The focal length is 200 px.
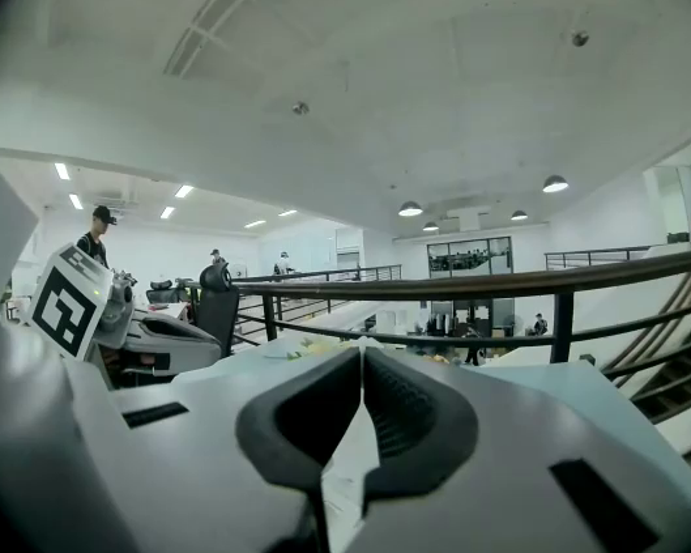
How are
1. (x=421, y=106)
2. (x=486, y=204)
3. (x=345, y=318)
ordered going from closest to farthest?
(x=421, y=106) → (x=345, y=318) → (x=486, y=204)

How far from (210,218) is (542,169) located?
9124 mm

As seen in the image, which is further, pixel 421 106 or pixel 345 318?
pixel 345 318

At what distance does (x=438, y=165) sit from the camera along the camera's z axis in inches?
143.50

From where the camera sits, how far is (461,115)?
2.23m

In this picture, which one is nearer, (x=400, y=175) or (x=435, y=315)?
(x=400, y=175)

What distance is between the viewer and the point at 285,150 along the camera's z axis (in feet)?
9.17

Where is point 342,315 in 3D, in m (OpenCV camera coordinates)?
(-0.053, 0.725, 3.640)

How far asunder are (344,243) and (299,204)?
2.39 metres

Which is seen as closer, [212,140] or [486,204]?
[212,140]

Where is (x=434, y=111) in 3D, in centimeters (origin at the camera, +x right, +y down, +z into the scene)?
(134.4, -256.7, 226.6)

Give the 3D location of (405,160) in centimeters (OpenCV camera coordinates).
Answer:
(122.8, -243.2, 357.1)

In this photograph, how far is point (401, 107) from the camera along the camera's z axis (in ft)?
7.45

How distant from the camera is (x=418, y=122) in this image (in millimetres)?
2526

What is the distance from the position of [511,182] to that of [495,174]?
726mm

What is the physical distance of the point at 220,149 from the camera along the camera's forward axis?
2110 mm

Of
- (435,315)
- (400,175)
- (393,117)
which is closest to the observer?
(393,117)

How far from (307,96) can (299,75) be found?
0.34 meters

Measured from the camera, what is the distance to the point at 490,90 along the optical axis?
5.354 feet

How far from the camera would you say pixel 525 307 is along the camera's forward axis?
475.2 cm

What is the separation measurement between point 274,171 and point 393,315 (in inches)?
224.44

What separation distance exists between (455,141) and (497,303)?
5.64 meters

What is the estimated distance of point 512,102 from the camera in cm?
168.2
